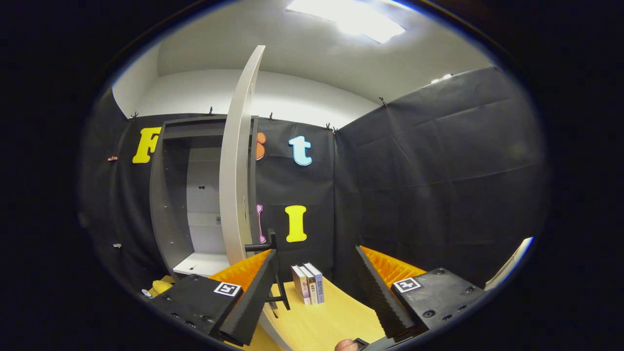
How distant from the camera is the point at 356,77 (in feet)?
5.202

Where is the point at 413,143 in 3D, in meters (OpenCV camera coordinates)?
(0.511, -0.206, 0.647)

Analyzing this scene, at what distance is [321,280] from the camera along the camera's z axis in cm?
50.6

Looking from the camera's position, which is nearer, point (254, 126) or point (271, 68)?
point (254, 126)

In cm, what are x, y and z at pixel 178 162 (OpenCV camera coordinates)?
(-60.4, -8.7, 50.8)

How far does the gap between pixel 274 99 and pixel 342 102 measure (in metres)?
0.861

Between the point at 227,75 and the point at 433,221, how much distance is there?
6.895ft

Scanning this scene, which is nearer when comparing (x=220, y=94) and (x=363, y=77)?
(x=220, y=94)

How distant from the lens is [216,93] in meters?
1.023

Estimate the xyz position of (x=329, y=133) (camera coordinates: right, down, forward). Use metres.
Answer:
(0.147, -0.427, 1.239)

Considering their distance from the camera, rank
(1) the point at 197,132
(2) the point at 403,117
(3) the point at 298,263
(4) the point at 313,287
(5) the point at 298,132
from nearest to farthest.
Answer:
1. (1) the point at 197,132
2. (4) the point at 313,287
3. (2) the point at 403,117
4. (3) the point at 298,263
5. (5) the point at 298,132

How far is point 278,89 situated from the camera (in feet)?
4.291

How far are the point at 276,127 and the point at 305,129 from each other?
0.782 feet

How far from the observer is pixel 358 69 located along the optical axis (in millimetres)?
1439

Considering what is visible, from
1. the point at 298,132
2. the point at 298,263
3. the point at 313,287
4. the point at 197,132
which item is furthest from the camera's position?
the point at 298,132

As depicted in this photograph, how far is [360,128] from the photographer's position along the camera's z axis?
38.68 inches

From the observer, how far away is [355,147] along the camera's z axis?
101.0 centimetres

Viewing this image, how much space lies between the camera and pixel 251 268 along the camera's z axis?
0.098m

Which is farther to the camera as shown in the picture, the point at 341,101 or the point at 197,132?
the point at 341,101

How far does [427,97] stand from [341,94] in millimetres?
1392

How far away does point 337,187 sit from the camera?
1105 millimetres

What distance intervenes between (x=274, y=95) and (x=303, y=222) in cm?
129.2

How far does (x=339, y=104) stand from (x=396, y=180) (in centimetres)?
135.7
